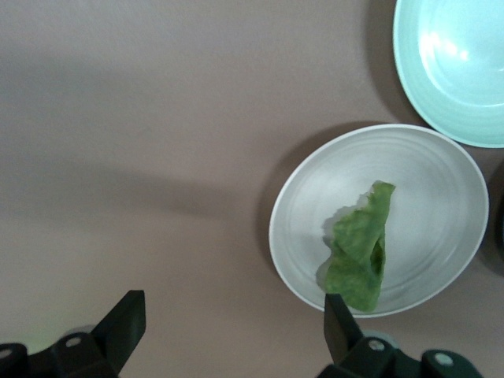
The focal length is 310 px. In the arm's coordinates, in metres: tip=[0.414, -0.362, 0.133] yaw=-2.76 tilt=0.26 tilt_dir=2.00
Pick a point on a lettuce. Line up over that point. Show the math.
Lettuce: pixel (359, 255)
Spot straight below the gripper: (241, 206)
Offset right in the image ≈ 0.105 m
Offset up in the image ≈ -0.034 m
Image right, in the arm's axes = (cos(yaw), sin(yaw)) = (cos(-2.76), sin(-2.76)) = (-0.928, -0.372)
Image up, in the arm's axes = (-sin(yaw), cos(yaw)) = (0.372, -0.928)
Move = offset right × image right + offset up × image up = 0.105 × (-0.928, -0.372) + (-0.034) × (0.372, -0.928) = (-0.110, -0.008) m
Target = tip + move = (0.414, -0.362) + (-0.110, -0.008) = (0.304, -0.370) m
Distance to move = √((-0.110)² + (-0.008)²) = 0.110 m
Lined up to begin with (within 0.02 m)? 0.110 ≥ 0.02, so no
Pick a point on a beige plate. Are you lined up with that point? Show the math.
Beige plate: pixel (308, 213)
Spot straight below the gripper: (241, 206)
Offset right in the image ≈ 0.064 m
Offset up in the image ≈ -0.006 m
Image right, in the arm's axes = (cos(yaw), sin(yaw)) = (cos(-2.76), sin(-2.76)) = (-0.928, -0.372)
Image up, in the arm's axes = (-sin(yaw), cos(yaw)) = (0.372, -0.928)
Move = offset right × image right + offset up × image up = 0.064 × (-0.928, -0.372) + (-0.006) × (0.372, -0.928) = (-0.062, -0.018) m
Target = tip + move = (0.414, -0.362) + (-0.062, -0.018) = (0.352, -0.380) m
Distance to move = √((-0.062)² + (-0.018)²) = 0.065 m
Lined up (within 0.02 m)? 0.065 ≥ 0.02, so no
